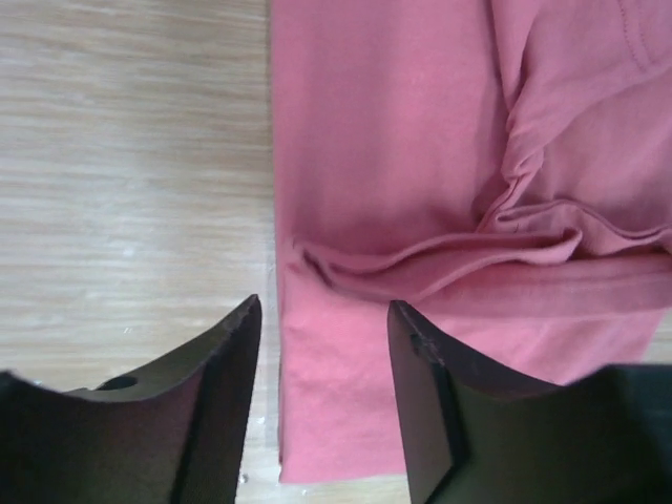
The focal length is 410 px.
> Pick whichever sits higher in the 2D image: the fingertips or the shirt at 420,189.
the shirt at 420,189
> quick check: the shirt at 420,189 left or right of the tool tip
right
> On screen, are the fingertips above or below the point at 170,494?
above
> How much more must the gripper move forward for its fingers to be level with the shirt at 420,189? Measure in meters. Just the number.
0.072
